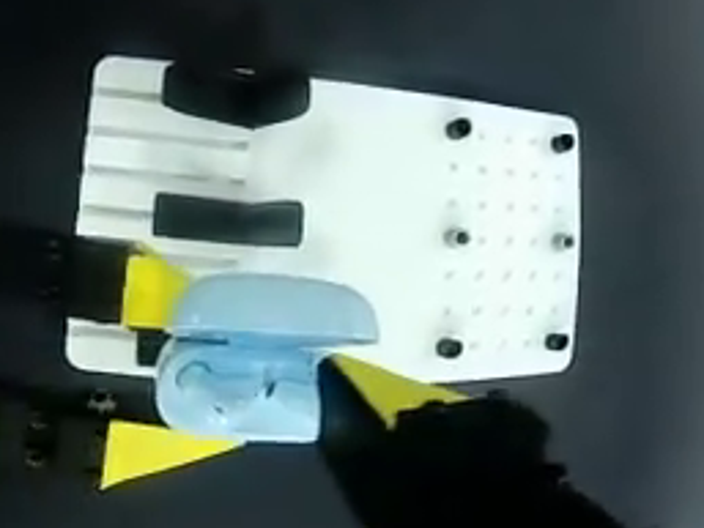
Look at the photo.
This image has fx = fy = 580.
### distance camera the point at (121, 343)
26.0 centimetres.

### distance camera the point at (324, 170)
29.4 centimetres.

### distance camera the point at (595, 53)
37.4 centimetres.

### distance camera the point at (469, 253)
32.5 centimetres.

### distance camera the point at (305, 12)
29.7 centimetres.

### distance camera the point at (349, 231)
29.9 centimetres.

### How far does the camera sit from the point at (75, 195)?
25.6 centimetres.

